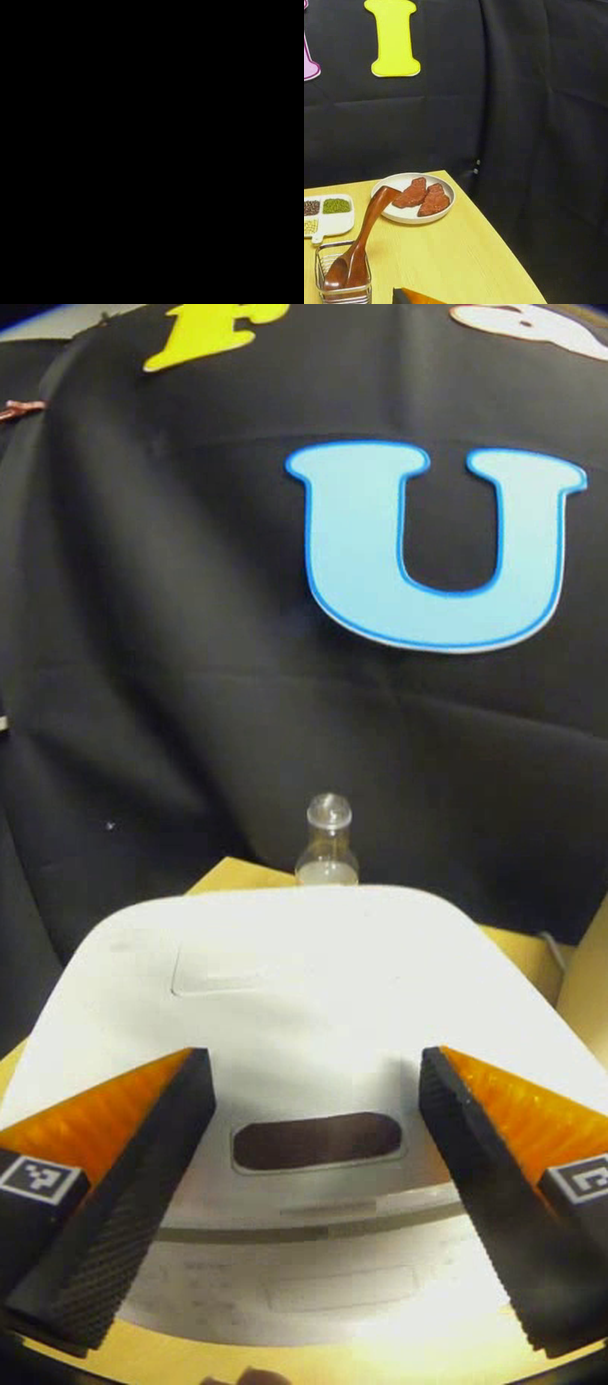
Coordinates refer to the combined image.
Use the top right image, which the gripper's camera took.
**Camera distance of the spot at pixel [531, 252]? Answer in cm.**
approx. 91.1 centimetres

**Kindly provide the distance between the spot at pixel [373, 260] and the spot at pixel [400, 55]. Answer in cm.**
approx. 64.3 centimetres

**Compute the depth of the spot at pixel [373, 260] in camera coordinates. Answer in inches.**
approx. 16.6 inches

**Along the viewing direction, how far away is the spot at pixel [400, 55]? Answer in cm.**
approx. 74.6 centimetres

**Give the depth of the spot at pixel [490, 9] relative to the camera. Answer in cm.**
approx. 83.4 centimetres

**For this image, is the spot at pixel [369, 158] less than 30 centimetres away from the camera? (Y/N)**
N

